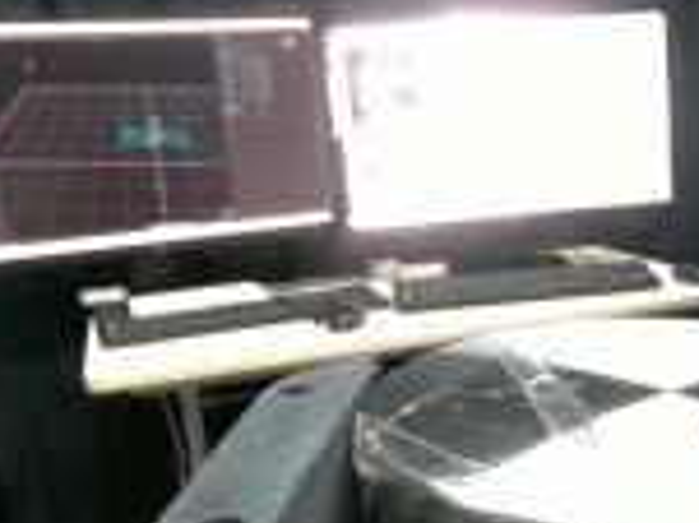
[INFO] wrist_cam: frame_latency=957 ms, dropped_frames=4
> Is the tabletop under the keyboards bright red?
No, the tabletop is a pale cream colour.
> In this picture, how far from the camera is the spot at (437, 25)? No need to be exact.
2.0 metres.
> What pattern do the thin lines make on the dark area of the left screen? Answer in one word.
Grid
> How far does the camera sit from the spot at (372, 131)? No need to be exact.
2.0 metres.
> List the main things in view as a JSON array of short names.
["left screen", "right screen", "left keyboard", "right keyboard", "desk", "grey part with holes", "clear shiny film or tape"]
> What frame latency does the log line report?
The log line reports a frame latency of 957 ms.
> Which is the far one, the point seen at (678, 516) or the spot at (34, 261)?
The spot at (34, 261).
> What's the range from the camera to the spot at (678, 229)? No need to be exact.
2.3 metres.
